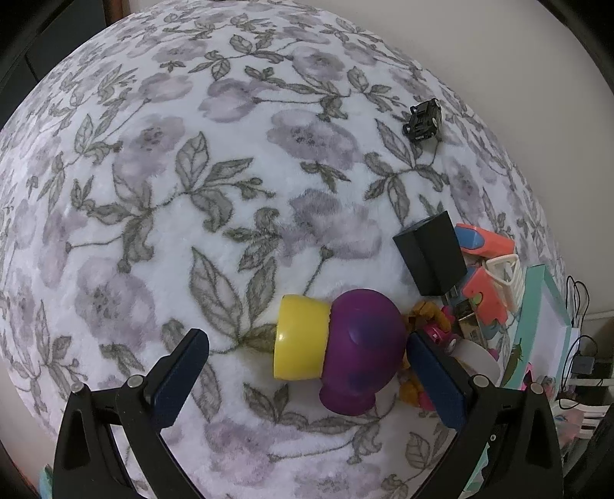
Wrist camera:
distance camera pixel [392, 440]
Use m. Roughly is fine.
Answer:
Roughly 0.14 metres
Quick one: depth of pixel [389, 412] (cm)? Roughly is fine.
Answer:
Roughly 14 centimetres
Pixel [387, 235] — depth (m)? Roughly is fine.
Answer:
Roughly 0.16 metres
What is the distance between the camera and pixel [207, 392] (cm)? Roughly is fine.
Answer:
Roughly 12 centimetres
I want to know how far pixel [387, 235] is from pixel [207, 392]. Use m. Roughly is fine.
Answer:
Roughly 0.16 metres
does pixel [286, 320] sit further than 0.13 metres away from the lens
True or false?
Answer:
False
